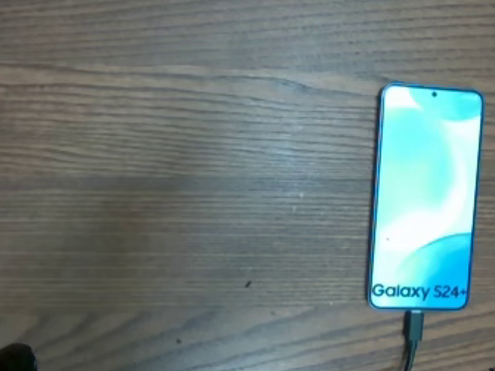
(1) In this image, is the phone narrower than 4 centimeters? Write 1 for yes and 0 for no.
Solution: 0
(2) Whats the length of the phone
I need it in cm. Round it.
Solution: approximately 16 centimeters
(3) Depth reading at the phone? I need it in cm. Round it.
Solution: approximately 33 centimeters
